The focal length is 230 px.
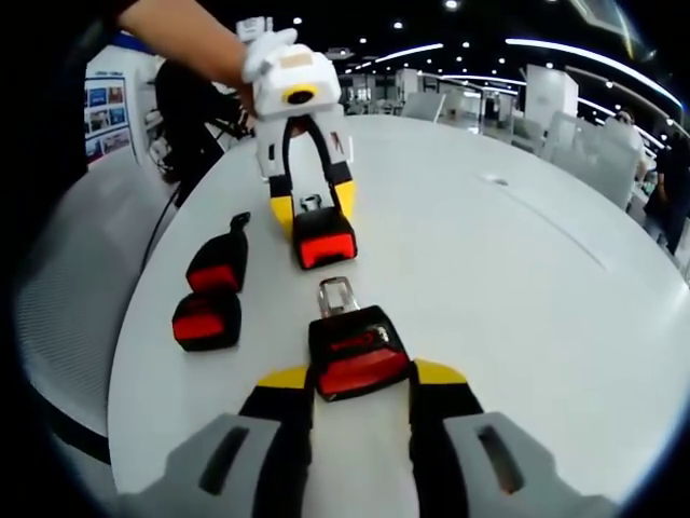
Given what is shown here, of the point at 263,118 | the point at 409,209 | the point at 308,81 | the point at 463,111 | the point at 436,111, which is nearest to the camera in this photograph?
the point at 308,81

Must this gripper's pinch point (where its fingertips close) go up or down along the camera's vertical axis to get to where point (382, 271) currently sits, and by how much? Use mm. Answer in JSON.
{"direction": "up", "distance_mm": 56}

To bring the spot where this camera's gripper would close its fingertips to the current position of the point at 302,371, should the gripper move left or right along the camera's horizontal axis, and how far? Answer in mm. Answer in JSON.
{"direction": "left", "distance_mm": 28}

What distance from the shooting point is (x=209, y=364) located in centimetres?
12.7

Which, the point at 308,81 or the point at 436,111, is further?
the point at 436,111

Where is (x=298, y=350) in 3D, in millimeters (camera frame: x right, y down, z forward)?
(-36, 56, 138)

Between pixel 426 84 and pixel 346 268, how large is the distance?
6.586m

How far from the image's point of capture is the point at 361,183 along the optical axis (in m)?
0.339

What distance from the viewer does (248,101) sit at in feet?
0.553

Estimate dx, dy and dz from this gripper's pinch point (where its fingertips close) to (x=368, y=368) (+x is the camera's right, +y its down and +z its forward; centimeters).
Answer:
(0.3, -1.2, -2.5)

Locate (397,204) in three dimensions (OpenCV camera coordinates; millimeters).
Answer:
(56, -77, 281)

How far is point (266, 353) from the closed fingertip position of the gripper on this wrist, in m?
0.063

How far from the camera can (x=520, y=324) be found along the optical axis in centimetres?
13.5

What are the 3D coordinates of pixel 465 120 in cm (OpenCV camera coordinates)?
(278.7, -360.2, 434.6)

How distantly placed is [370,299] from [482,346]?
0.291ft

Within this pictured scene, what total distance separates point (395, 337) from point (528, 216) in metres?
0.296

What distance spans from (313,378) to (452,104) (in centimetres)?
643.2

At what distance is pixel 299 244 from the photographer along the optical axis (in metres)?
0.179

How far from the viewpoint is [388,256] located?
0.204 metres

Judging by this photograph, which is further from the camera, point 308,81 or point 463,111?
point 463,111

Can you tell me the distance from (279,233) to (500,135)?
18.432ft

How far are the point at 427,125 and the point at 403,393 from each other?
45.35 inches

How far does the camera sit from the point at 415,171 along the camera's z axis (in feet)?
1.260

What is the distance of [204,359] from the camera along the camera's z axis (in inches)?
5.08

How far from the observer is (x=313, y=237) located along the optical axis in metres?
0.178

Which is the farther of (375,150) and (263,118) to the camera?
(375,150)

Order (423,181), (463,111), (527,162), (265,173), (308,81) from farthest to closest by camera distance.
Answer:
(463,111)
(527,162)
(423,181)
(265,173)
(308,81)
